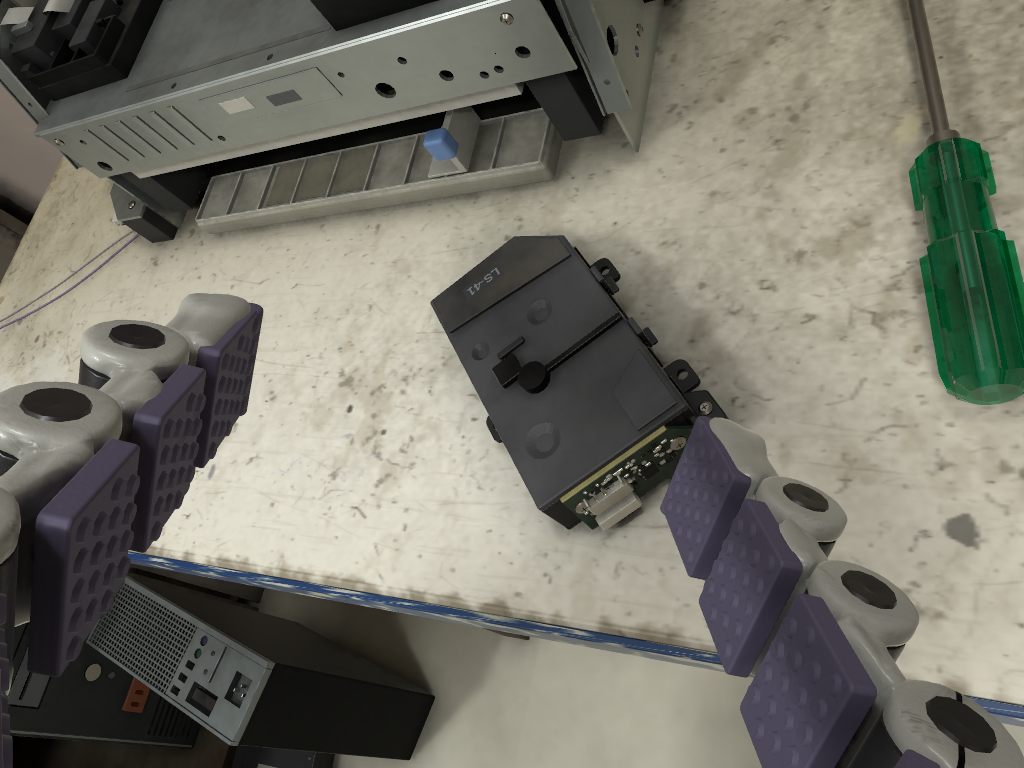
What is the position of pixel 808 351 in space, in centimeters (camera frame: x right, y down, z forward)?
(10.0, -1.1, 28.0)

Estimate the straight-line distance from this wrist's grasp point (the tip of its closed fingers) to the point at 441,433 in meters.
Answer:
0.19

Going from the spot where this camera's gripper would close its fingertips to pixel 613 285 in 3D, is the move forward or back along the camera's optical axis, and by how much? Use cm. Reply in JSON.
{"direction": "forward", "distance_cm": 16.2}

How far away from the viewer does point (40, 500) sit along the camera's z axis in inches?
3.65

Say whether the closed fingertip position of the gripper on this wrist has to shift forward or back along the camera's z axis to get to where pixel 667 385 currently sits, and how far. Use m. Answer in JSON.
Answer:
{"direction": "forward", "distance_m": 0.122}

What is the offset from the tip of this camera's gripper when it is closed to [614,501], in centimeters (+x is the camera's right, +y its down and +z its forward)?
(4.2, 2.9, 12.9)

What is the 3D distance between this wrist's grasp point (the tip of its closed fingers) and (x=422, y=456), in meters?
0.19

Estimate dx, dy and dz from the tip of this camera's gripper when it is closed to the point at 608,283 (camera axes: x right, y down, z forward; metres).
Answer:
(0.044, -0.049, 0.164)

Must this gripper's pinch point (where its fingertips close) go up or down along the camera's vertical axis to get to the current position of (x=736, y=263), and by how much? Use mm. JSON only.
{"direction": "up", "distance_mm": 55}

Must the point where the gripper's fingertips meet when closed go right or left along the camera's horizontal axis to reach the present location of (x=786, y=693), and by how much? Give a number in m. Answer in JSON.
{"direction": "right", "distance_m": 0.044}

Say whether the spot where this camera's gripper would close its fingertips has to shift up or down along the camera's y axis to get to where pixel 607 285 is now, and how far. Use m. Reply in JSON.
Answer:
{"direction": "up", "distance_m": 0.047}

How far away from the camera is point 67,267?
1.793ft

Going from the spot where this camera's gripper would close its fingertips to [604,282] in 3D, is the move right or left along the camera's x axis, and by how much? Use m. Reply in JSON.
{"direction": "right", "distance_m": 0.041}

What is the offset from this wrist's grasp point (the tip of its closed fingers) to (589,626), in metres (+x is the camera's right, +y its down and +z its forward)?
(0.033, 0.070, 0.128)

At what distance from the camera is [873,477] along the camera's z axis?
25.3cm

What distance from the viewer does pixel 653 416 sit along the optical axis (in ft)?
0.88

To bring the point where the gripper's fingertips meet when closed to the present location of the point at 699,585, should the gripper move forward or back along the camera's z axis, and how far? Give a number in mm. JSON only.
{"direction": "forward", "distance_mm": 116}
